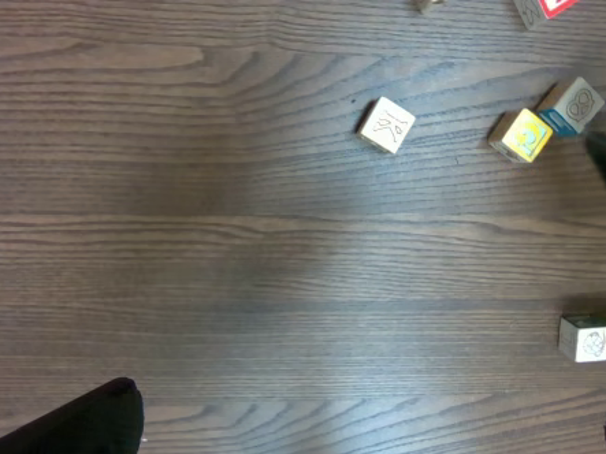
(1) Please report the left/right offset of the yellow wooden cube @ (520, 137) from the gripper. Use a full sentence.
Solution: In the left-right direction, the yellow wooden cube @ (520, 137) is displaced from the claw by 11 centimetres to the right.
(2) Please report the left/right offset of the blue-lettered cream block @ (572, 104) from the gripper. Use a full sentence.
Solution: In the left-right direction, the blue-lettered cream block @ (572, 104) is displaced from the claw by 15 centimetres to the right.
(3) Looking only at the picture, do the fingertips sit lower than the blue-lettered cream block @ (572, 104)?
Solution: Yes.
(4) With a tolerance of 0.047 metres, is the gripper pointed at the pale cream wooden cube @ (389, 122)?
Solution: Yes
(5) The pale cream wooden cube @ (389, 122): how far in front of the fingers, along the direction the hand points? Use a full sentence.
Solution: Along where the gripper points, the separation between its tips and the pale cream wooden cube @ (389, 122) is 25 centimetres.
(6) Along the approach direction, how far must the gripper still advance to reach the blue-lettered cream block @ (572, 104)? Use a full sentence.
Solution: Along where the gripper points, the separation between its tips and the blue-lettered cream block @ (572, 104) is 27 centimetres.
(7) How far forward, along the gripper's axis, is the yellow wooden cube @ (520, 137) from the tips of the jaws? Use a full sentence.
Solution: Depth-wise, along the approach, the yellow wooden cube @ (520, 137) lies in front of the fingers by 26 centimetres.
